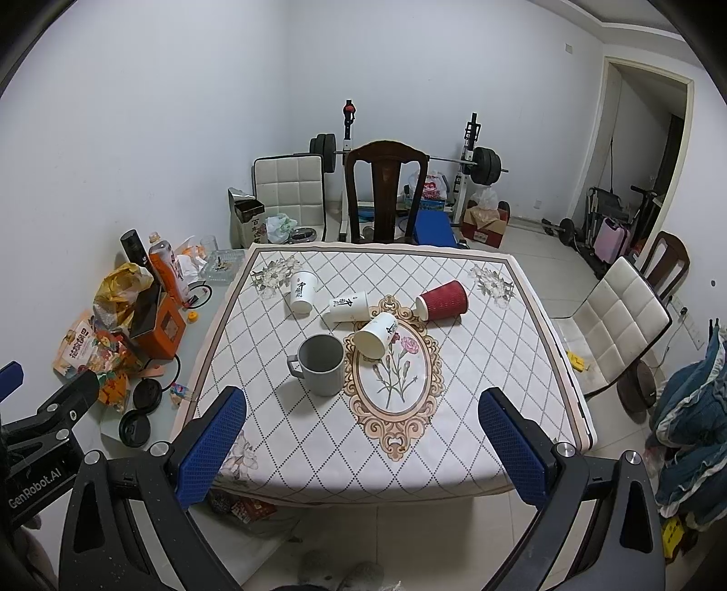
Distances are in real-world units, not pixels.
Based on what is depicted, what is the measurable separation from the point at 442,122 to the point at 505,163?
2.476ft

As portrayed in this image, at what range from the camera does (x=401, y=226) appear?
2.03m

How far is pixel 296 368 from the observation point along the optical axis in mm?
575

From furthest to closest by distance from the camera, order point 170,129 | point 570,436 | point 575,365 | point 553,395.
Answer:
point 575,365
point 170,129
point 553,395
point 570,436

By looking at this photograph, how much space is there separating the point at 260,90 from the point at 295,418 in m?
1.75

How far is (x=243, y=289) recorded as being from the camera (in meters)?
0.74

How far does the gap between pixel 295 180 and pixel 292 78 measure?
1.18m

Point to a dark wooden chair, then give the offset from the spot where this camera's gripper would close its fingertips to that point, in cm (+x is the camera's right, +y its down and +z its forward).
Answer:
(386,191), offset (13.0, -63.3, 120.7)

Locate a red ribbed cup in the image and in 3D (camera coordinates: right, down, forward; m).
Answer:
(443,301), at (0.191, -0.017, 0.632)

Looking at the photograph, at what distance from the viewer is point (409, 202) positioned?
2100 mm

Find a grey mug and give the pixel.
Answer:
[321,365]

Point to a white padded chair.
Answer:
(614, 318)

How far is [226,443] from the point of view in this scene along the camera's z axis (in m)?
0.10

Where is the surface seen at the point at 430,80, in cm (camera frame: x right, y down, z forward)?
(55.9, -185.4, 166.2)

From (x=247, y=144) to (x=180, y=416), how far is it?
137.8cm

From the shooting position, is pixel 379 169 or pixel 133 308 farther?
pixel 379 169

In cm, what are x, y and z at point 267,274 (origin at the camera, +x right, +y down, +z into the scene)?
(-27.0, -9.9, 77.9)

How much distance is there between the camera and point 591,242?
2.21m

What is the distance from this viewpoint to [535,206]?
8.087ft

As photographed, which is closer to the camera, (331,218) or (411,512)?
(411,512)

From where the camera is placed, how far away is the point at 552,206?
2437 millimetres
